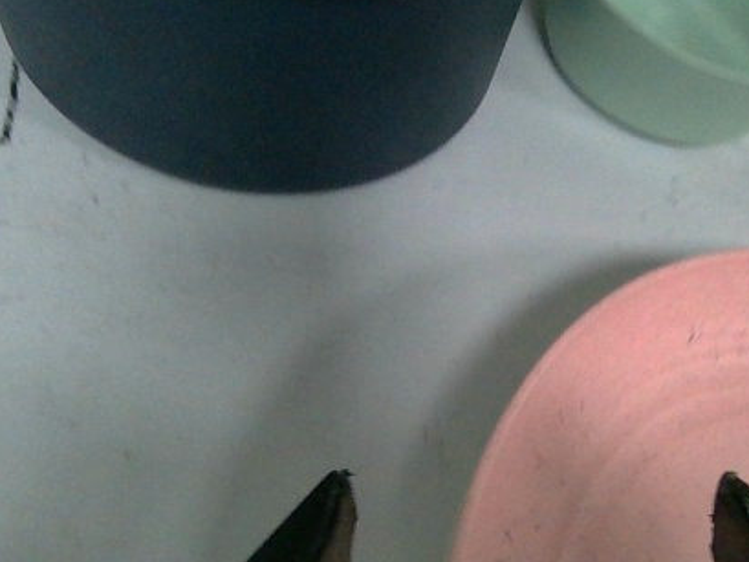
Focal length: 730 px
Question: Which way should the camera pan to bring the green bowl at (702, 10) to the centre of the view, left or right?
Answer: right

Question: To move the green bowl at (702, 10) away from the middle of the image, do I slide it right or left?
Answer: right

